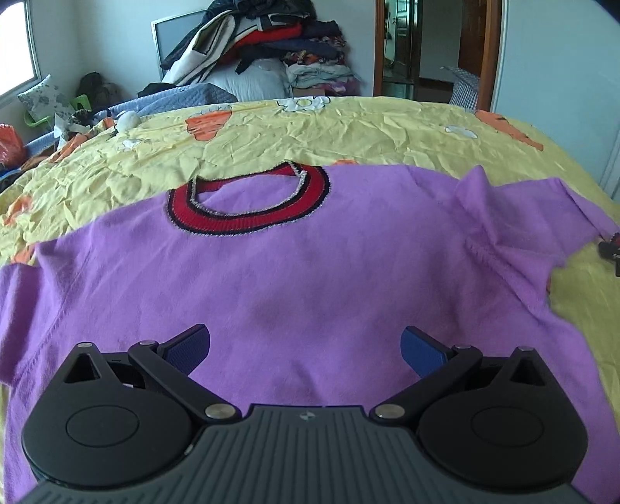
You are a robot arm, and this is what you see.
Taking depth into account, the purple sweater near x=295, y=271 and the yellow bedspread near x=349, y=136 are 260 mm apart.
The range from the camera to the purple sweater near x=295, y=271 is 209 mm.
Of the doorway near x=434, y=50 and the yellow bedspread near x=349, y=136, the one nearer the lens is the yellow bedspread.
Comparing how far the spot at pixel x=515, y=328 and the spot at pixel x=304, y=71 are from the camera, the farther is the spot at pixel x=304, y=71.
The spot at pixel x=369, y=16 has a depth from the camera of 1532 mm.
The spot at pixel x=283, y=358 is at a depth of 165 mm.
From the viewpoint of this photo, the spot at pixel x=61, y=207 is 309 mm away.
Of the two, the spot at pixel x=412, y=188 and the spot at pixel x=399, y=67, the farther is the spot at pixel x=399, y=67.
